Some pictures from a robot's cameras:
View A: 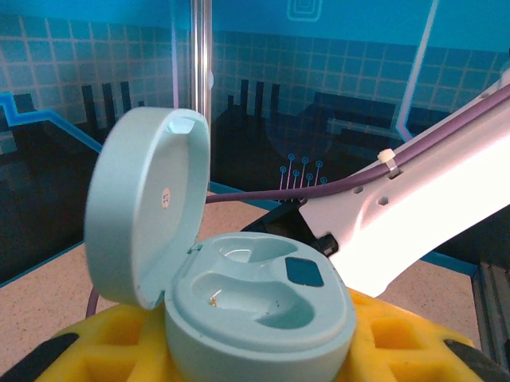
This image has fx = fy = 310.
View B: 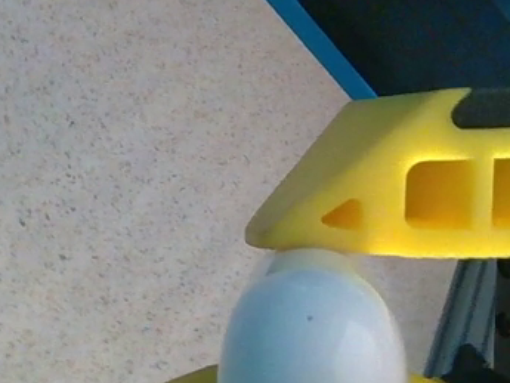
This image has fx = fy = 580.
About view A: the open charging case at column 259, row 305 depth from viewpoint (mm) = 63
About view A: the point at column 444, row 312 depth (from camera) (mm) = 517
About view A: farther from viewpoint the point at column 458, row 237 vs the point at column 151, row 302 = point at column 458, row 237
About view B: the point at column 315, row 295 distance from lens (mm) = 62
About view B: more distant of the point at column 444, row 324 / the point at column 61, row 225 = point at column 444, row 324
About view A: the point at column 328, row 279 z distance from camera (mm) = 69
